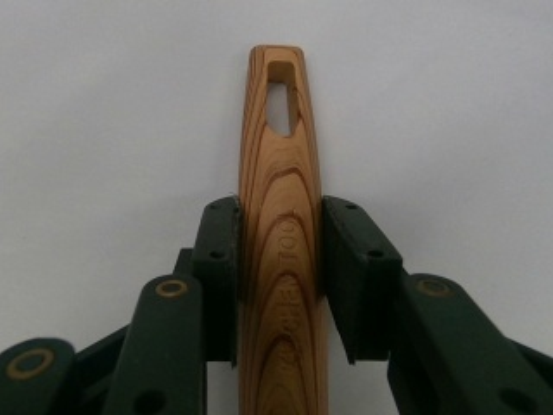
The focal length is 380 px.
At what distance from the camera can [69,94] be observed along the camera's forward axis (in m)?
0.109

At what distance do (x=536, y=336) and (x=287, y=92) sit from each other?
0.094 meters

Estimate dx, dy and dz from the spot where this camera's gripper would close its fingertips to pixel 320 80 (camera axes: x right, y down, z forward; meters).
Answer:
(0.013, -0.044, 0.000)

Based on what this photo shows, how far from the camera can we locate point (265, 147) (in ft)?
0.295

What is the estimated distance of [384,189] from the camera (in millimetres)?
111

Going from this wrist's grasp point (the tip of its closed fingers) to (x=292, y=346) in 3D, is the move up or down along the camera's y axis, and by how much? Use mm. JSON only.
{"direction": "down", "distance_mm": 25}

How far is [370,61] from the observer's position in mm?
115

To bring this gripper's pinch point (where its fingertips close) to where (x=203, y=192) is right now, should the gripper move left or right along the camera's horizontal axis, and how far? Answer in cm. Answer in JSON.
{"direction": "left", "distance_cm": 2.1}

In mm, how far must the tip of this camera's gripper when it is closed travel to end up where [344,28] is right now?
64

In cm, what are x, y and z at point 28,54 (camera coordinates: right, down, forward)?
(-7.8, -4.8, 11.0)

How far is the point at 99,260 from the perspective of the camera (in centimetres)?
10.4

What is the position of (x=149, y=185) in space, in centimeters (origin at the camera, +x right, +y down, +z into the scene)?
(-3.8, -0.6, 10.7)

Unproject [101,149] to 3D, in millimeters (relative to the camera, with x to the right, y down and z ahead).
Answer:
(-53, -17, 108)

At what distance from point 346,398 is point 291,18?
0.109 m

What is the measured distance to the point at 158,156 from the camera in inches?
4.27

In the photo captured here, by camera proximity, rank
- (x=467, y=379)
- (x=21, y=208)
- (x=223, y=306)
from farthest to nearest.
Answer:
1. (x=21, y=208)
2. (x=223, y=306)
3. (x=467, y=379)

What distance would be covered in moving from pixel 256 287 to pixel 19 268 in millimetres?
72

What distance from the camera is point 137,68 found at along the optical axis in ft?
0.364

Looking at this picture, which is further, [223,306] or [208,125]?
[208,125]

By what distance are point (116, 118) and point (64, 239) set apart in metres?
0.039

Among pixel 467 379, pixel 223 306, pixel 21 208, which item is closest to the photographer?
pixel 467 379

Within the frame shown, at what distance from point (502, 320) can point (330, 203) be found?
0.061 meters

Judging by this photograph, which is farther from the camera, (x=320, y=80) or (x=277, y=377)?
(x=320, y=80)

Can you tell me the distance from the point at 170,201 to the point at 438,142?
8.0cm

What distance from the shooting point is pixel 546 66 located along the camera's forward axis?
11.7 cm

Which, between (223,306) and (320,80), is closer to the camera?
(223,306)

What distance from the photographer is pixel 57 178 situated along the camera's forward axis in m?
0.106
